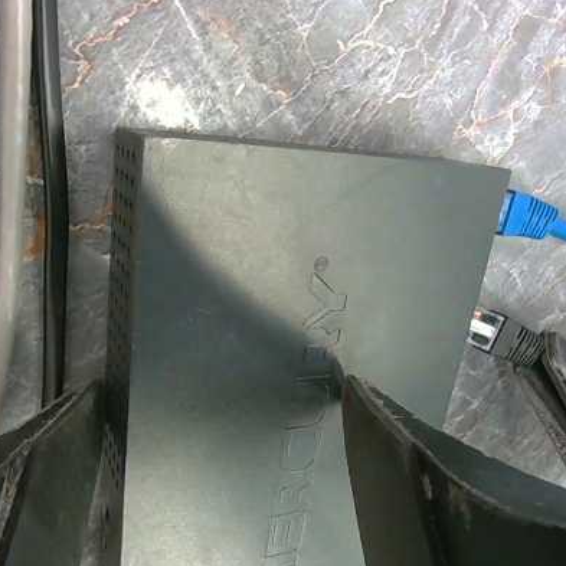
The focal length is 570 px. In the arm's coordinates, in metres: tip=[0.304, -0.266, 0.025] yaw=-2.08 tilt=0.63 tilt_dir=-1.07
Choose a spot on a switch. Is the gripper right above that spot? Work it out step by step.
Switch: at (251, 304)
Going straight down, the gripper lands at: (223, 390)
Offset right in the picture: about 0.003 m
Offset up in the picture: about 0.028 m
Picture right, in the arm's axes = (cos(yaw), sin(yaw)) = (cos(-2.08), sin(-2.08)) = (-0.487, -0.873)
Picture up, in the arm's axes = (-sin(yaw), cos(yaw)) = (0.873, -0.487)
Move = offset right * picture right + offset up * picture up = 0.003 * (-0.487, -0.873) + 0.028 * (0.873, -0.487) = (0.023, -0.016) m
New position = tip + move = (0.304, -0.266) + (0.023, -0.016) = (0.327, -0.282) m
Distance to move = sqrt(0.023^2 + (-0.016)^2) = 0.028 m
Lined up (within 0.02 m)? 0.028 >= 0.02, so no
